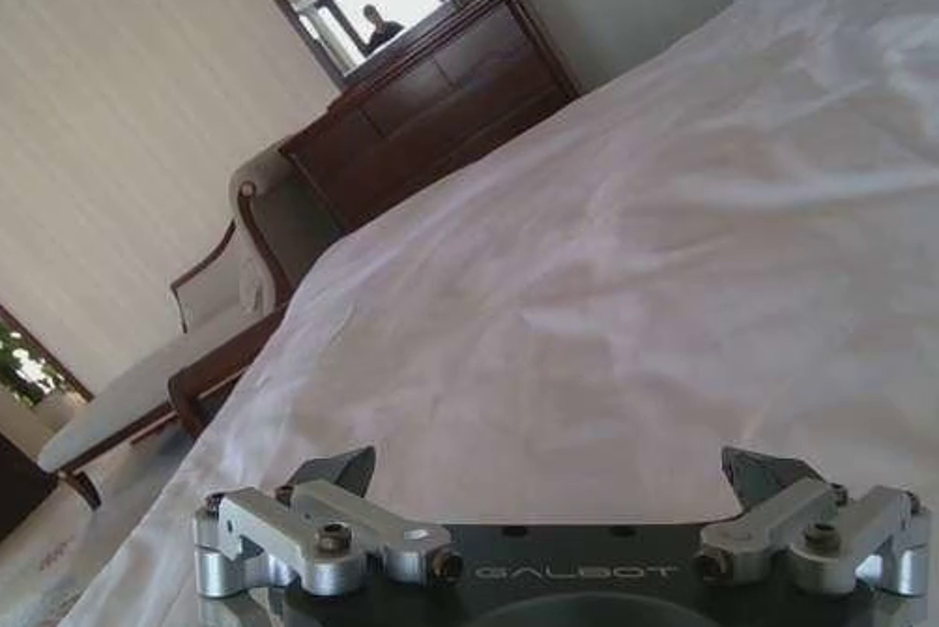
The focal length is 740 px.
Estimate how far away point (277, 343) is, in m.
1.226
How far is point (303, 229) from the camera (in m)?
3.254
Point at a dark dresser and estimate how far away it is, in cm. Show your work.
Location: (455, 92)
Opposite edges: (313, 186), (544, 36)
Size in pixels = √((544 − 313)² + (186 − 36)²) = 275 px
Actual size ≈ 114.3 cm
Distance from the camera = focal length × actual size ÷ size in pixels = 740 × 114.3 ÷ 275 = 307.6 cm
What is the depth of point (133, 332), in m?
4.056
